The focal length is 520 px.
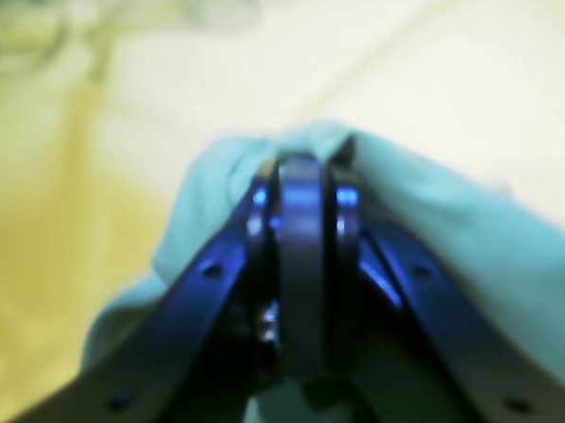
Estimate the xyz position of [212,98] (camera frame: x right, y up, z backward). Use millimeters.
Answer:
(-38, 63, -291)

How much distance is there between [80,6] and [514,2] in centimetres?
27.0

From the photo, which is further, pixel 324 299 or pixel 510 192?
pixel 510 192

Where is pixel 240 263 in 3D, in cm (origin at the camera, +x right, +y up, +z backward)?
(-0.7, -0.9, -8.8)

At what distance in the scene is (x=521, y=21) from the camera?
261 millimetres

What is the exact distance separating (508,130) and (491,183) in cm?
2.9

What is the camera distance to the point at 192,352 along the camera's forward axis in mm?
68

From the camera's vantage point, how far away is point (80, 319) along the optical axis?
0.837ft

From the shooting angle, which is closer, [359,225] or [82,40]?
[359,225]

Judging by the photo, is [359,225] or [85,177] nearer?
[359,225]

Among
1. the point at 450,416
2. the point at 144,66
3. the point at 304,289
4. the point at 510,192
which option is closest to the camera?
the point at 450,416

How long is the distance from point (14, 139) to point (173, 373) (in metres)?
0.29

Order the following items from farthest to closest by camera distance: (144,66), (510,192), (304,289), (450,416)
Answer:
(144,66), (510,192), (304,289), (450,416)

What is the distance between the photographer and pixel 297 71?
0.933ft

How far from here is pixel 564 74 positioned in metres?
0.24

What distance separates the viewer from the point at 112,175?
0.939ft

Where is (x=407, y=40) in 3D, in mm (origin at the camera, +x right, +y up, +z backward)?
(67, 92, -274)

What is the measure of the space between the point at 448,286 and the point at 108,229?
0.22 metres

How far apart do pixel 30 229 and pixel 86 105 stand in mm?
79

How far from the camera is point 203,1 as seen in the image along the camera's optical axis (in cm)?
32.4

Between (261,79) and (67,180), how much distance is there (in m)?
0.12

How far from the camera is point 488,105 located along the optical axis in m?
0.25

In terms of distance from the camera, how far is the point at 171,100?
0.30 metres
